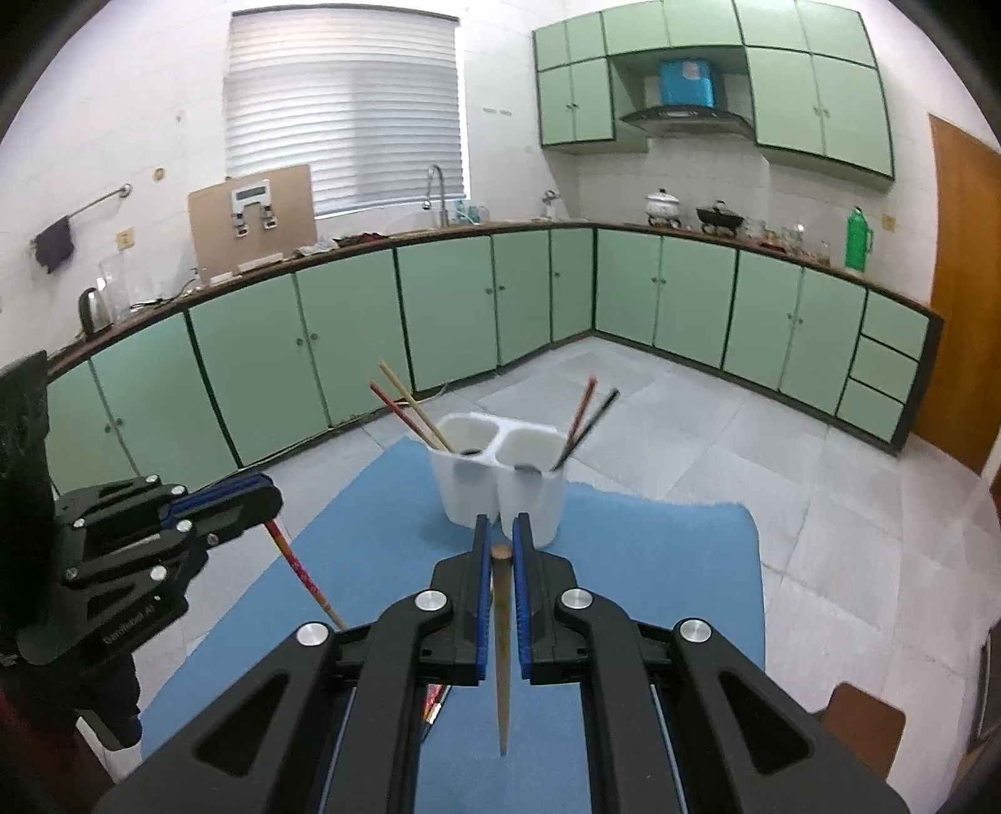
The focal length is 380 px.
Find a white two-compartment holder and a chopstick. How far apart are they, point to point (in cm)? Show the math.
White two-compartment holder: at (502, 462), depth ≈ 39.4 cm
Chopstick: at (561, 464), depth ≈ 36.5 cm
Difference across the image ≈ 5.7 cm
Depth difference = 39.4 - 36.5 = 2.9 cm
Distance = √(difference across the image² + depth difference²) = √(5.7² + 2.9²) = 6.4 cm
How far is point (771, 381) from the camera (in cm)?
171.2
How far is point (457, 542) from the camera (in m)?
0.449
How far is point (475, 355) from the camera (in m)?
1.929
